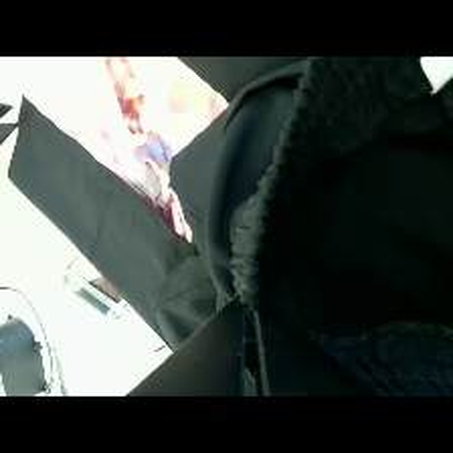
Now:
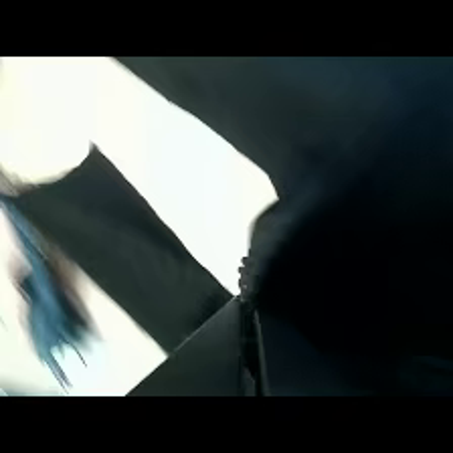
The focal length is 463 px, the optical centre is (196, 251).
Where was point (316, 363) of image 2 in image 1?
on the gripper
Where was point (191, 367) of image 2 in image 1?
on the gripper
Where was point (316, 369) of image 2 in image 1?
on the gripper
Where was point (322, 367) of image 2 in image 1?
on the gripper
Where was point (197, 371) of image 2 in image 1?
on the gripper
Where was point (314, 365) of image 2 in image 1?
on the gripper
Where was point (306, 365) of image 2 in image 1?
on the gripper
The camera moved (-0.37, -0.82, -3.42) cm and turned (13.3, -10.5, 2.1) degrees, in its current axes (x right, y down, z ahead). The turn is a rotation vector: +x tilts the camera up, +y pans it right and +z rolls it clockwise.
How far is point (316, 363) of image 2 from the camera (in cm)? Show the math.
Match in image 1: it moves with the camera, so can't triangulate
Depth ≈ 11.4 cm
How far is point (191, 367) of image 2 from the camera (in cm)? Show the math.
Match in image 1: it moves with the camera, so can't triangulate
Depth ≈ 11.2 cm
